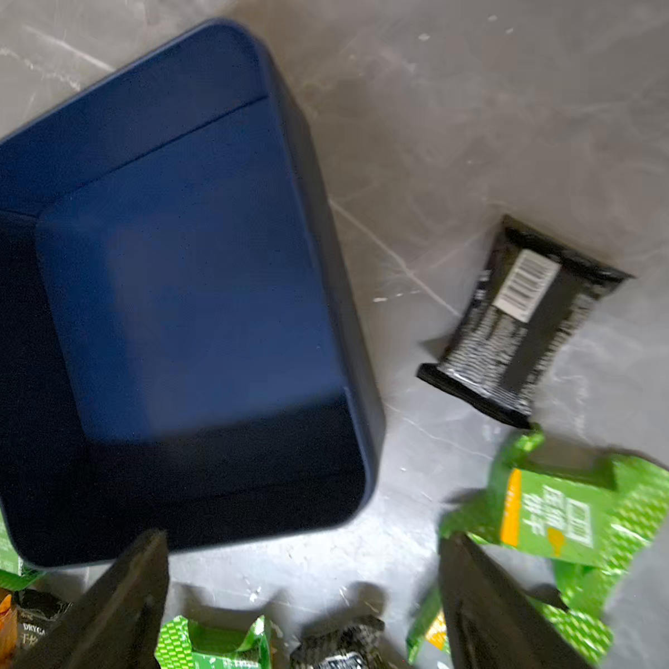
Are both of these false from the camera's view: 'the green packet located at 194,646 is left of the gripper' and 'the gripper is right of the green packet located at 194,646'?
Answer:
no
From the camera's angle, does the green packet located at 194,646 head right if it's pushed at the black packet located at 539,289?
Answer:
yes
